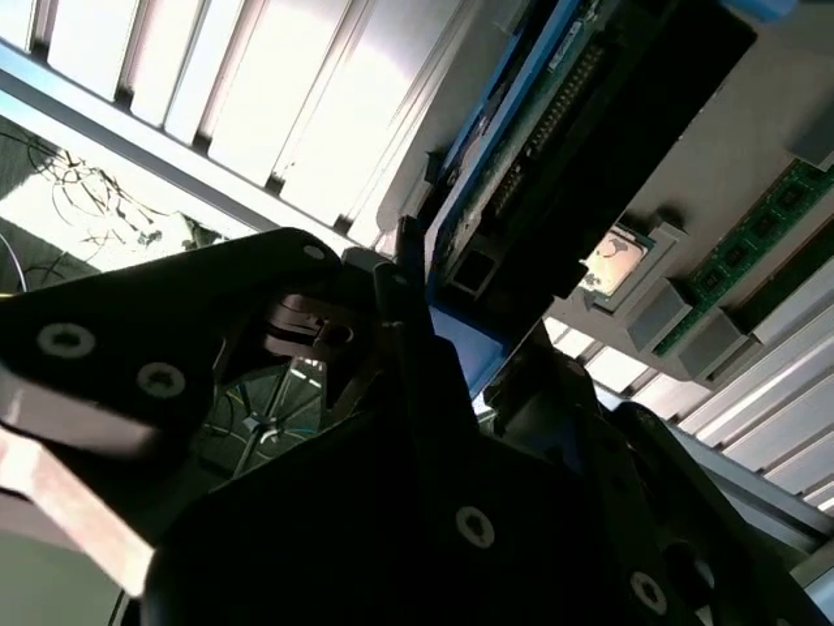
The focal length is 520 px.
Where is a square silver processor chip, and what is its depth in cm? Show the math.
Position in the image: (613, 261)
Edge pixels: (590, 291), (633, 235)
Span in the image = sqrt((633 - 590)**2 + (291 - 235)**2) = 71 px
Actual span ~ 3.4 cm
Distance from the camera = focal length * actual span / span in the image = 520 * 3.4 / 71 = 24.9 cm
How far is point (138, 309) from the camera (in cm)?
7.6
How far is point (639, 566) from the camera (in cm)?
7.1
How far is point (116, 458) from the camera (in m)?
0.064
